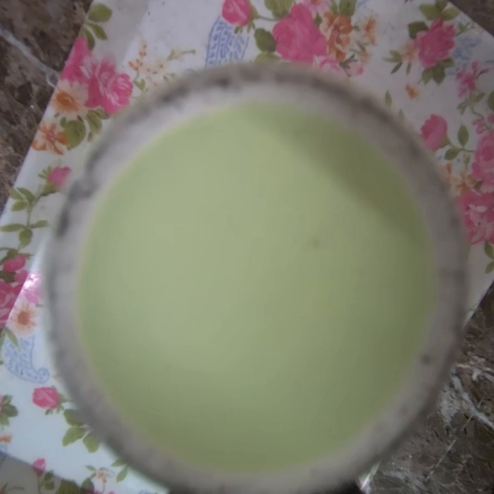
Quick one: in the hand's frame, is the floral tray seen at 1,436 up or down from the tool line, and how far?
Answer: down 6.2 cm
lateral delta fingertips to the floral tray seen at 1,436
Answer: left 14.0 cm
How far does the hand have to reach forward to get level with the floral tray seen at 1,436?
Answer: 2.5 cm
